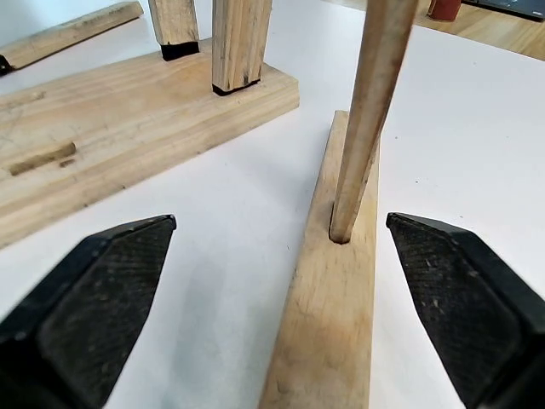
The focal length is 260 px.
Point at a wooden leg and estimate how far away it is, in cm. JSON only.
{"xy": [241, 20], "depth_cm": 17.5}
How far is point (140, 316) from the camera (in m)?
0.08
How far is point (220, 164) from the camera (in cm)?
19.4
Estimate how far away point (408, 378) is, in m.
0.11
